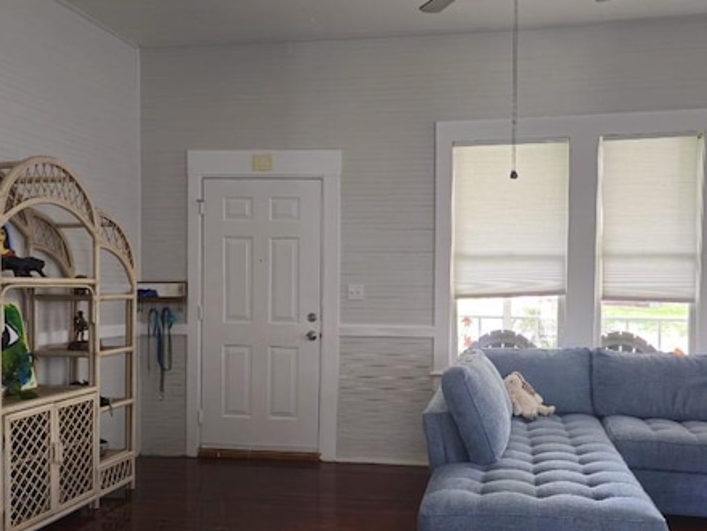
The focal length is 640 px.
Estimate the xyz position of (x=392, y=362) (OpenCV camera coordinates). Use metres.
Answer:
(0.29, 0.71, 4.64)

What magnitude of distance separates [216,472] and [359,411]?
1077 millimetres

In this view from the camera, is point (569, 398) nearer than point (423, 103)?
Yes

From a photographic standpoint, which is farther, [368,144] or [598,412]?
[368,144]

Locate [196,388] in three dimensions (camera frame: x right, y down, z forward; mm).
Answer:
(-1176, 936, 4949)

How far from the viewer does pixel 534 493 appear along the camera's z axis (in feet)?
7.89

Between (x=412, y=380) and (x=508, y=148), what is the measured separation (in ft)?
5.87

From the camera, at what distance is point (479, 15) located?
4293 mm

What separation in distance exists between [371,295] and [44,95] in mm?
2428

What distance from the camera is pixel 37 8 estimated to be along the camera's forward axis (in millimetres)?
4187

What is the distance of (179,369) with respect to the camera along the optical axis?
4.99 metres

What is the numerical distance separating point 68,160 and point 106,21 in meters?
1.01

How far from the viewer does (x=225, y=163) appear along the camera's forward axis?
4.95m

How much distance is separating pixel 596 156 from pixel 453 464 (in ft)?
8.29

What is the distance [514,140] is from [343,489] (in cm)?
263

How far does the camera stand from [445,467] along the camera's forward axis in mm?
2796

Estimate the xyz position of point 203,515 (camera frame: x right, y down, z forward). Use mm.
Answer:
(-843, 1413, 3637)

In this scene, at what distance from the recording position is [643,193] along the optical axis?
14.0 feet

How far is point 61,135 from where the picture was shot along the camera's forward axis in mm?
4377

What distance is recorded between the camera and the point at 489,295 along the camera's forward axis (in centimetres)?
454
